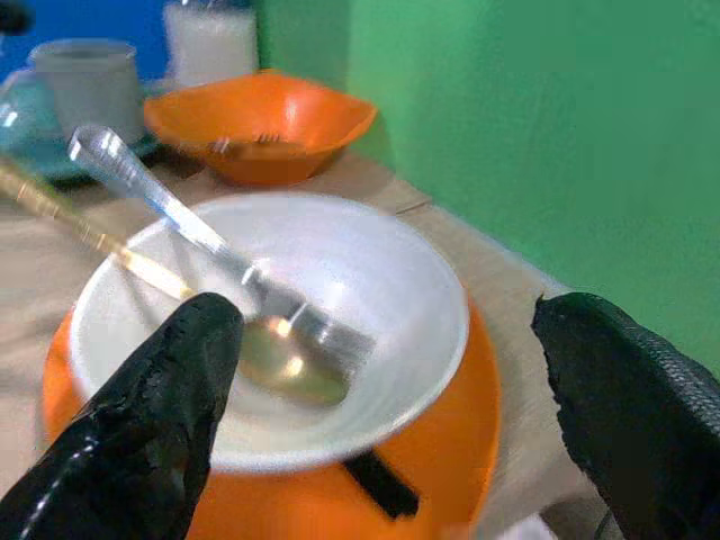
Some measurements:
How much more distant than point 487,416 is point 217,45?

31.3cm

How far away does point 520,19 sit from the point where this was shot?

29.5cm

Point 421,52 — depth?

37.0cm

Determine whether point 441,172 is located at a distance greater than 72cm from the camera.

No

Please give distance of point 282,290 from point 441,172.

20.7cm

Could you estimate how far point 282,290 is from the camera?

24.9cm

If you measured straight from point 520,19 to point 217,45 with a ruler, what would you get?

38.1cm

Please tell me the depth of point 135,379 as seen from the camera.

6.6cm

